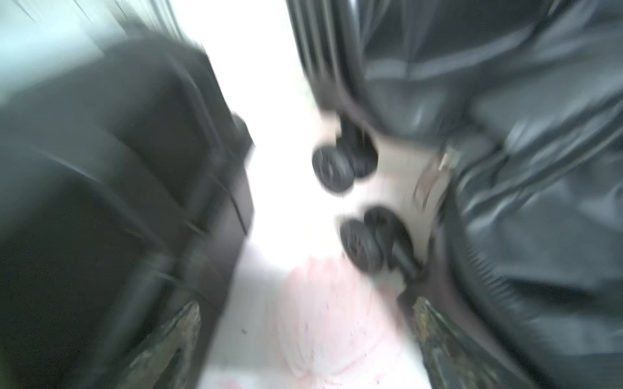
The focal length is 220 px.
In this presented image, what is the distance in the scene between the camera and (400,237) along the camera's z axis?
170 millimetres

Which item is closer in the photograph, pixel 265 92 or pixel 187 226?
pixel 187 226

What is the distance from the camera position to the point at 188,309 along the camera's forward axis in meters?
0.087

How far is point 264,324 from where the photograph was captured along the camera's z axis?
0.603ft

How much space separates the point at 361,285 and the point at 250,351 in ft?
0.346

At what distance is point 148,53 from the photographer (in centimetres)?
10.8

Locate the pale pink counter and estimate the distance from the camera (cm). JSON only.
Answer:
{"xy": [280, 101], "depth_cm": 43.6}

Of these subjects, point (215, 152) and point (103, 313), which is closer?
point (103, 313)

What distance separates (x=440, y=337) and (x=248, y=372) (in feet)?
0.488

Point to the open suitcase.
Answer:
[539,168]

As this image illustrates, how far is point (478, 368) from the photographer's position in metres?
0.062

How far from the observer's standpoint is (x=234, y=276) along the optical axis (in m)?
0.210

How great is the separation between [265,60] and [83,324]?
0.415m

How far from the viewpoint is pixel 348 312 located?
18.7 cm

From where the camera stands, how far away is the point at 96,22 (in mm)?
272

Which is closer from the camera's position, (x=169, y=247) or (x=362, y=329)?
(x=169, y=247)

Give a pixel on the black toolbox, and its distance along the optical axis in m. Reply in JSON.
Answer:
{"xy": [101, 168], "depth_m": 0.077}

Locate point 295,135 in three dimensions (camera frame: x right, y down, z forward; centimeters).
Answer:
(-2.2, -8.5, 36.1)

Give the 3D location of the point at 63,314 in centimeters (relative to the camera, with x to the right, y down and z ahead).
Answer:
(-7.7, 3.7, 6.9)

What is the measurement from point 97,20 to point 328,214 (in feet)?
1.206
